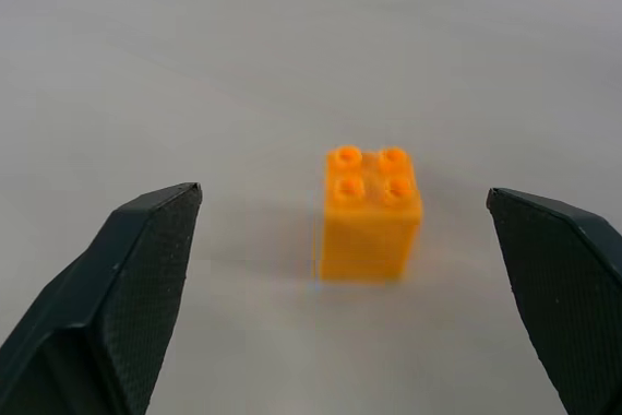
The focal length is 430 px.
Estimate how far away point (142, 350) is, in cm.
6.9
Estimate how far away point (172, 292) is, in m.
0.083
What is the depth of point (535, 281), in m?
0.082
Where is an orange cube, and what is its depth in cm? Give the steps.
Pixel: (372, 194)
Edges: (366, 281), (377, 151)
Span in pixels = √((377 − 366)² + (281 − 151)²) = 130 px
Physical span ≈ 4.8 cm
Depth = focal length × physical span ÷ span in pixels = 430 × 4.8 ÷ 130 = 15.9 cm
